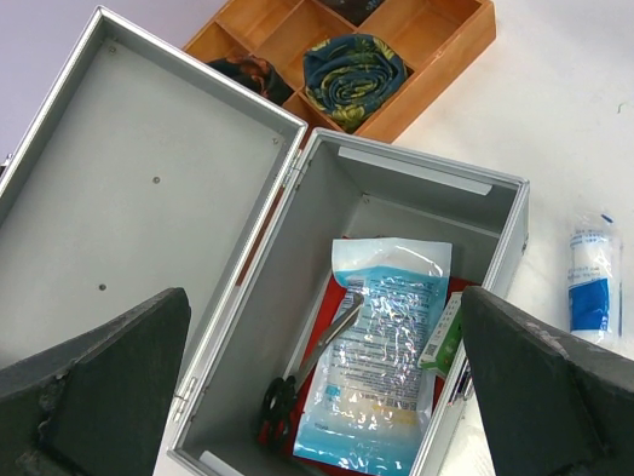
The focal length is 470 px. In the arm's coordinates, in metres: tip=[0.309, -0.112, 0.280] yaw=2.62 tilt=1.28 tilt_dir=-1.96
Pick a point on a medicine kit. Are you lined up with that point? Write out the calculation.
Medicine kit: at (117, 189)
Spot straight below the gripper: (435, 363)
Error right in the picture ~ -0.197 m
Error up in the picture ~ 0.118 m
Picture right, in the arm's axes = (cos(yaw), sin(yaw)) = (cos(2.62), sin(2.62)) = (-0.867, 0.498)
Picture up, in the arm's axes = (-sin(yaw), cos(yaw)) = (-0.498, -0.867)
Move = error right * picture right + error up * picture up = -0.197 * (-0.867, 0.498) + 0.118 * (-0.498, -0.867) = (0.112, -0.200) m
Goal = tip + move = (0.309, -0.112) + (0.112, -0.200) = (0.421, -0.312) m
Length of the move = sqrt(0.112**2 + (-0.200)**2) = 0.229 m
Lined up (within 0.02 m)? 0.229 >= 0.02, so no
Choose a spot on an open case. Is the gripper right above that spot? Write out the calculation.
Open case: at (419, 195)
Spot straight below the gripper: (435, 363)
Error right in the picture ~ -0.003 m
Error up in the picture ~ 0.132 m
Picture right, in the arm's axes = (cos(yaw), sin(yaw)) = (cos(2.62), sin(2.62)) = (-0.867, 0.498)
Picture up, in the arm's axes = (-sin(yaw), cos(yaw)) = (-0.498, -0.867)
Move = error right * picture right + error up * picture up = -0.003 * (-0.867, 0.498) + 0.132 * (-0.498, -0.867) = (-0.063, -0.116) m
Goal = tip + move = (0.309, -0.112) + (-0.063, -0.116) = (0.246, -0.228) m
Length of the move = sqrt((-0.063)**2 + (-0.116)**2) = 0.132 m
Lined up (within 0.02 m)? 0.132 >= 0.02, so no
